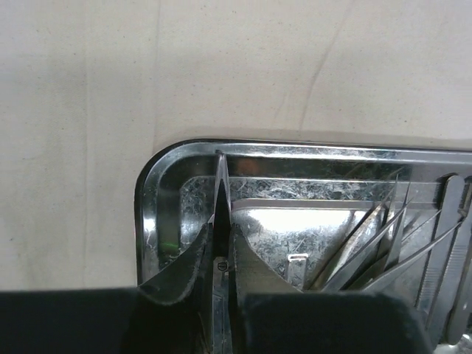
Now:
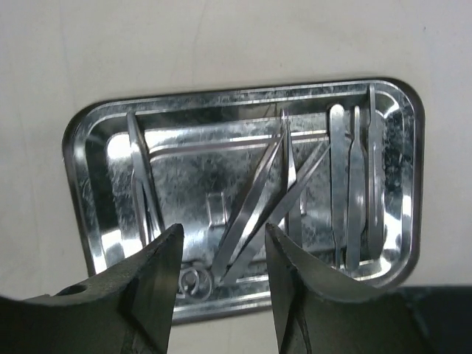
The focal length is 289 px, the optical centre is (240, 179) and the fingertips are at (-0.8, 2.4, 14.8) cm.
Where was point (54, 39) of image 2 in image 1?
[144, 51]
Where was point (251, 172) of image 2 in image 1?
[343, 239]
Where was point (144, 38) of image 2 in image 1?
[253, 66]
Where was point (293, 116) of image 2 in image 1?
[404, 181]
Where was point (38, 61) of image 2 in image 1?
[120, 76]
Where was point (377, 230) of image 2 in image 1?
[464, 314]
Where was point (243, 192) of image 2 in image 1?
[332, 261]
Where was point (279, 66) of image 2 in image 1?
[403, 123]
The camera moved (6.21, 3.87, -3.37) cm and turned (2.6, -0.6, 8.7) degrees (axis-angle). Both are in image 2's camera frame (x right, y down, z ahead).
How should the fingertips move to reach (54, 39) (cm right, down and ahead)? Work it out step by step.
In image 1: (144, 51)
Lens distortion: small
Corrected for the turn = (144, 51) rotated by (-2.6, 0.6, -8.7) degrees = (132, 82)
Disparity in x = 132 − 54 = 78 px
Pixels from centre = 132 − 240 = -108 px
Depth = (focal length × move right − pixels from centre × move ahead) ÷ disparity = (289 × 6.21 − (-108) × (-3.37)) ÷ 78 = (1794.69 − 363.96) ÷ 78 = 1430.73 ÷ 78 = 18.3 cm
Right of the camera ≈ -12.0 cm
Down from the camera ≈ -9.0 cm
Offset = (right, down, depth) − fingertips = (-12.0, -9.0, 18.3) − (-0.8, 2.4, 14.8) = (-11.2, -11.4, 3.5) cm
Would closing now pinch that exact spot? no
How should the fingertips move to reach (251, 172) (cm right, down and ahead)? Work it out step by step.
In image 1: (343, 239)
Lens distortion: small
Corrected for the turn = (343, 239) rotated by (-2.6, 0.6, -8.7) degrees = (356, 236)
Disparity in x = 356 − 251 = 105 px
Pixels from centre = 356 − 240 = 116 px
Depth = (focal length × move right − pixels from centre × move ahead) ÷ disparity = (289 × 6.21 − 116 × (-3.37)) ÷ 105 = (1794.69 − (-390.92)) ÷ 105 = 2185.61 ÷ 105 = 20.8 cm
Right of the camera = (x − centre x) × depth ÷ focal length = (251 − 240) × 20.8 ÷ 289 = 0.8 cm
Down from the camera = (y − centre y) × depth ÷ focal length = (172 − 179) × 20.8 ÷ 289 = -0.5 cm
Offset = (right, down, depth) − fingertips = (0.8, -0.5, 20.8) − (-0.8, 2.4, 14.8) = (1.6, -2.9, 6.0) cm
Would closing now pinch that exact spot? no
